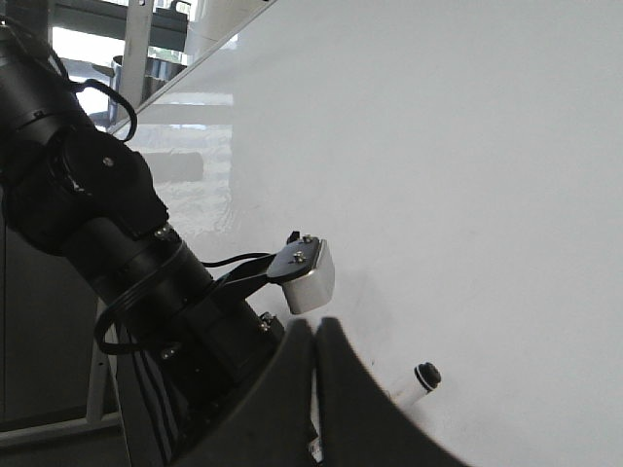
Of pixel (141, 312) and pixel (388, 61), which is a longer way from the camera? Pixel (388, 61)
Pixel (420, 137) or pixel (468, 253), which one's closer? Pixel (468, 253)
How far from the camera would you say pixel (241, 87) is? About 692 mm
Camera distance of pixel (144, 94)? About 864 mm
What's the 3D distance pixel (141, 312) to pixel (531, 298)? About 244 mm
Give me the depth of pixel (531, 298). About 310 mm
